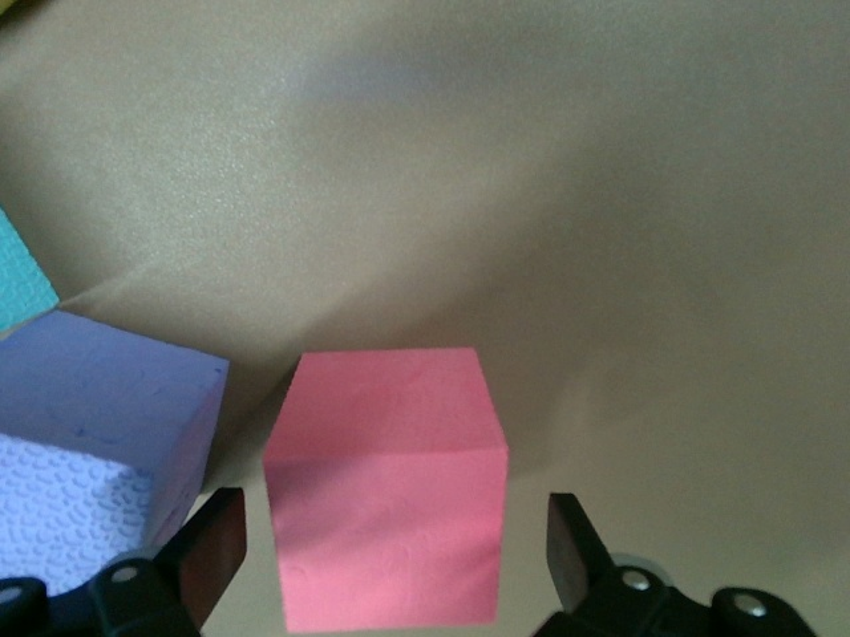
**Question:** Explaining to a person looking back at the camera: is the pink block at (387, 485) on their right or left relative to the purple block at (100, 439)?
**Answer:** left

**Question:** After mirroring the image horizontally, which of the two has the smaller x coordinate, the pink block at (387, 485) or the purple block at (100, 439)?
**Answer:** the pink block

